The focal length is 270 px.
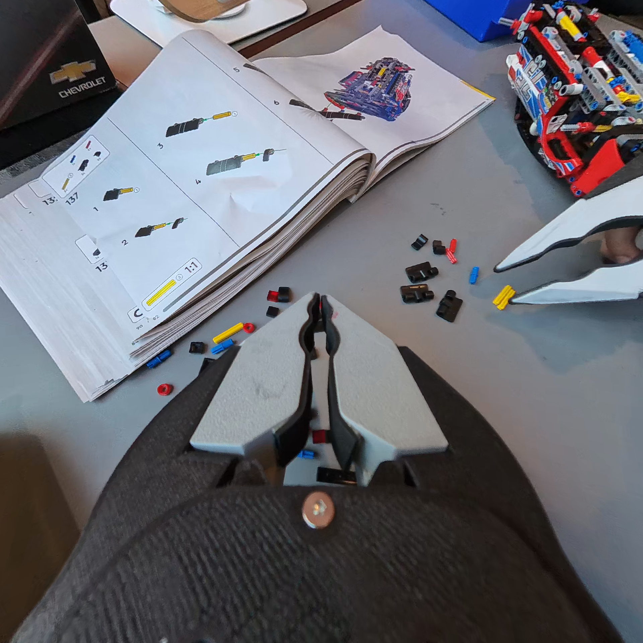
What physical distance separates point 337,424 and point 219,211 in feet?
0.598

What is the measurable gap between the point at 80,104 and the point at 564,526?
0.545m

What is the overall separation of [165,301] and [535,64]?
40.6 centimetres

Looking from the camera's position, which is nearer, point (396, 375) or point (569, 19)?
point (396, 375)

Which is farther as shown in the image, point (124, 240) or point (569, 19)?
point (569, 19)

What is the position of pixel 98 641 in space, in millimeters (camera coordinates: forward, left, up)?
(37, 30, -43)

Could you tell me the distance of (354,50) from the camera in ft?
1.166

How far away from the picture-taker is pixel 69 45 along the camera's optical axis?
24.8cm

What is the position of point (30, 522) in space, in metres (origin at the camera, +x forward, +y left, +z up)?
(0.148, 0.160, -0.110)

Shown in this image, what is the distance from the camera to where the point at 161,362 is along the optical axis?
18.6 cm

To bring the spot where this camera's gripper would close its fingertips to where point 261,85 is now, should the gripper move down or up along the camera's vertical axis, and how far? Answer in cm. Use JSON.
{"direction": "up", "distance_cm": 17.6}

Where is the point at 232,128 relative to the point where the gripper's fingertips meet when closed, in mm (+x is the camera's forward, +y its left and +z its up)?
(58, 69, 135)

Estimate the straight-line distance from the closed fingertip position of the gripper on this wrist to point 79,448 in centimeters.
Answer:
17.3

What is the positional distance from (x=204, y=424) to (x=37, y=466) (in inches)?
6.82

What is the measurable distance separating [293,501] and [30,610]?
7.78 inches

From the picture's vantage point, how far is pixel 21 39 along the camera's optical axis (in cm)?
22.8

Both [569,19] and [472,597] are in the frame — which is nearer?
[472,597]

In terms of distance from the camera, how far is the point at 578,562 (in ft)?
0.533

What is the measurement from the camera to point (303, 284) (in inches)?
8.67

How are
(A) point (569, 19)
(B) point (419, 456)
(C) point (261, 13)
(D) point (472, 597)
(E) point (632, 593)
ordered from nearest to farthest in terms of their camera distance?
(D) point (472, 597)
(B) point (419, 456)
(E) point (632, 593)
(A) point (569, 19)
(C) point (261, 13)

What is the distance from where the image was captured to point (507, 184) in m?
0.286

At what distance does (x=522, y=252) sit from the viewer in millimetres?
197

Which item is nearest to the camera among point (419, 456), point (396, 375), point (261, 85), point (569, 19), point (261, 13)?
point (419, 456)

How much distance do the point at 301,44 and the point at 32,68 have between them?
0.965 ft

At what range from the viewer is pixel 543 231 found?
192 mm

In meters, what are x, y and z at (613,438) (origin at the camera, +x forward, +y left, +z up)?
(0.193, -0.209, -0.083)

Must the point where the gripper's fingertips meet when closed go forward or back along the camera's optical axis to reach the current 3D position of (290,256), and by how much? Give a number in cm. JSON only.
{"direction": "forward", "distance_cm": 7.8}
